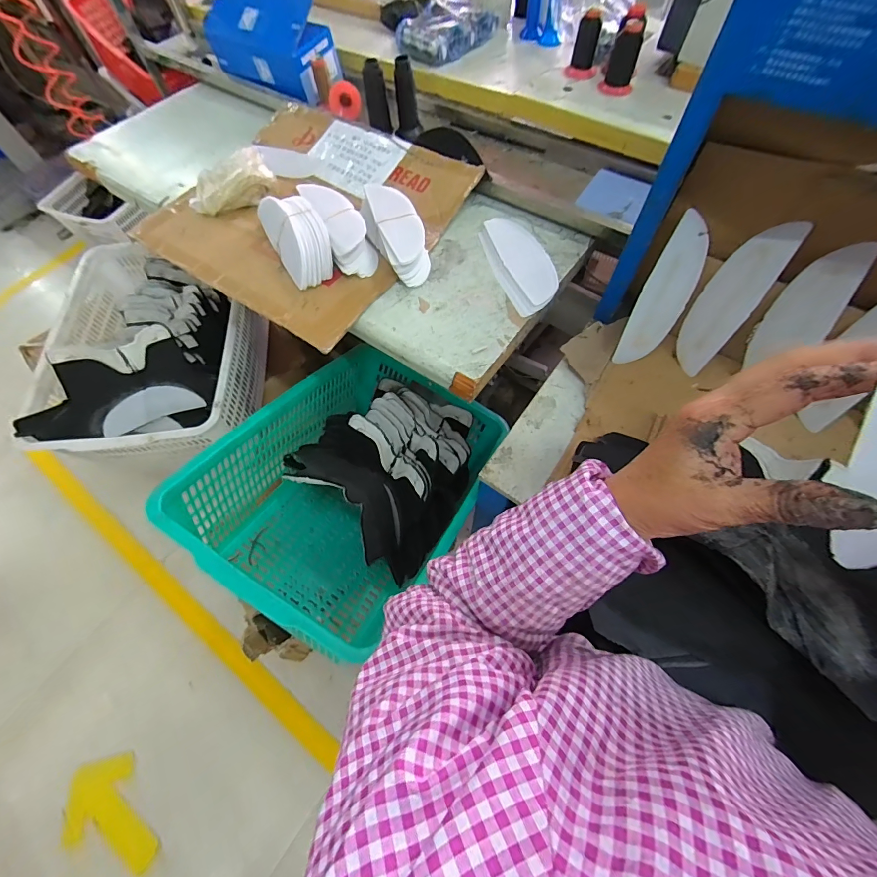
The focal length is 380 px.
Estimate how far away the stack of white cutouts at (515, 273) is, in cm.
67.1
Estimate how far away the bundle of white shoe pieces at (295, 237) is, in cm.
67.7
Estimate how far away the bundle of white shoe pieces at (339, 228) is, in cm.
69.0
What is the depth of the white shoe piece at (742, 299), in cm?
56.9
